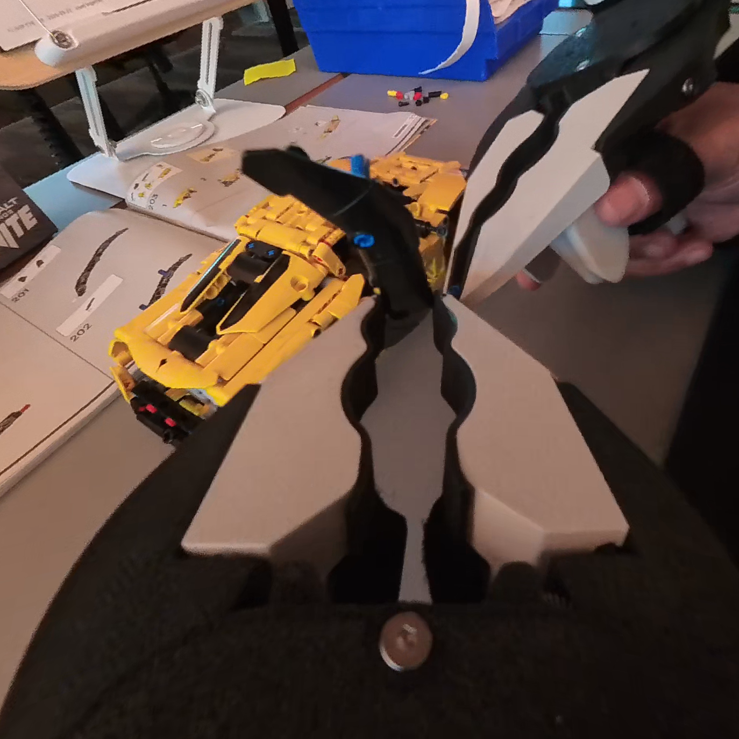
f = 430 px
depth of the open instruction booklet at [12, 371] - 31 centimeters.
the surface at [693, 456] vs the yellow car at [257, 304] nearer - The surface at [693, 456].
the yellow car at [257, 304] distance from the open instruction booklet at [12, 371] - 20 centimeters.
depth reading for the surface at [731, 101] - 15 centimeters.
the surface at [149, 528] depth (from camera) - 7 centimeters.
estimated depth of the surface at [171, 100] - 223 centimeters.
